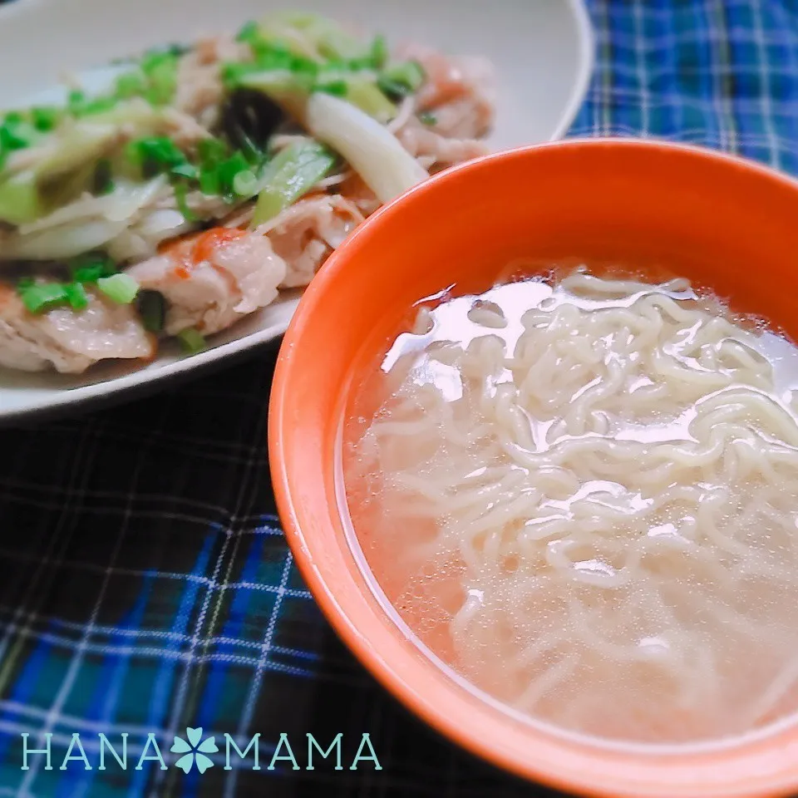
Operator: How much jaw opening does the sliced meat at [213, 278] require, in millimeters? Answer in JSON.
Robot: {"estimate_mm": 29}
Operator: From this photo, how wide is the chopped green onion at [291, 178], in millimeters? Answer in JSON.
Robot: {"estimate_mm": 15}
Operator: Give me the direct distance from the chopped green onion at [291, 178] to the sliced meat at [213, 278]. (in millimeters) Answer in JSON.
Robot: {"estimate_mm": 49}
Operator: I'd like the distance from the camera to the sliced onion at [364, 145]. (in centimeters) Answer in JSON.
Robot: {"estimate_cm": 39.0}
